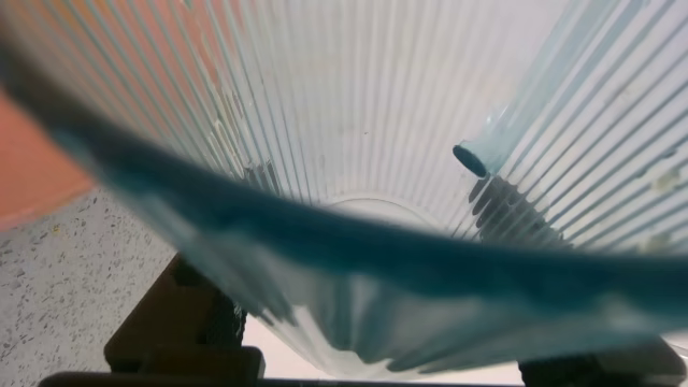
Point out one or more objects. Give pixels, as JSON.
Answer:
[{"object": "cup", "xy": [355, 161]}, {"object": "pink bowl", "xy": [31, 171]}]

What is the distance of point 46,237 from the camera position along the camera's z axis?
16.8cm

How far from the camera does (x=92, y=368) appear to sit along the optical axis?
0.244 meters

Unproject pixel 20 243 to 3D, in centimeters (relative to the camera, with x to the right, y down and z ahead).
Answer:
(-14.4, 2.1, 15.5)

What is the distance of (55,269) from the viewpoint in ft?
0.594

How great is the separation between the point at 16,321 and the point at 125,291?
0.090 metres

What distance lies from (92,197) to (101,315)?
3.68 inches

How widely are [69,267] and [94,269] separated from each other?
22mm

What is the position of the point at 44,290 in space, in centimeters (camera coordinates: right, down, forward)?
(-15.3, 4.8, 17.8)

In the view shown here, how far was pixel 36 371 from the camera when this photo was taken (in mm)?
189

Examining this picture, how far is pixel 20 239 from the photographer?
154mm

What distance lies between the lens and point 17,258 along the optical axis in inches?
6.12

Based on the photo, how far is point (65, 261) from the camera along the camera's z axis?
18.6 cm

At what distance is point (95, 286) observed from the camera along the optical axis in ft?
0.715

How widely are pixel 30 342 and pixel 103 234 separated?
63 mm
